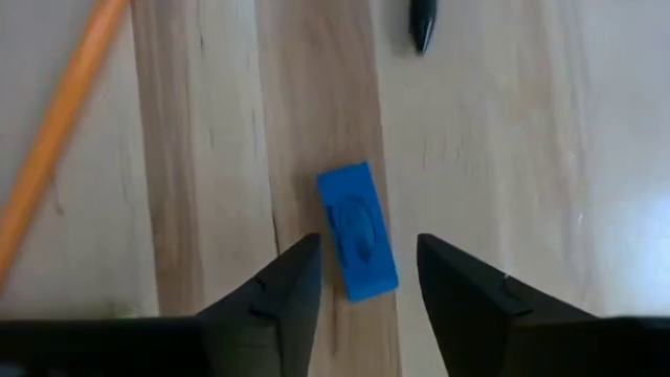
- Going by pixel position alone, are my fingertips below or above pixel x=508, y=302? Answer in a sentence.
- In the picture, the fingertips are above pixel x=508, y=302.
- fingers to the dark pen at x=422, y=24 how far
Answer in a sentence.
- The gap from the gripper tips to the dark pen at x=422, y=24 is around 8.4 cm.
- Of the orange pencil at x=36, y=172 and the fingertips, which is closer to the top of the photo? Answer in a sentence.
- The orange pencil at x=36, y=172 is nearer the top of the photo than the fingertips.
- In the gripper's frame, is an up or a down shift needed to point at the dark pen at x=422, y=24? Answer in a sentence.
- To aim directly at the dark pen at x=422, y=24, the end effector must shift, in its own frame, up.
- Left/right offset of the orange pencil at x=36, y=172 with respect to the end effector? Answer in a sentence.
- The lateral offset of the orange pencil at x=36, y=172 from the gripper fingertips is 11.6 cm left.
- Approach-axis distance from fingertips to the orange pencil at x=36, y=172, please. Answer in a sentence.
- The forward distance from the fingertips along the tool axis to the orange pencil at x=36, y=172 is 1.5 cm.
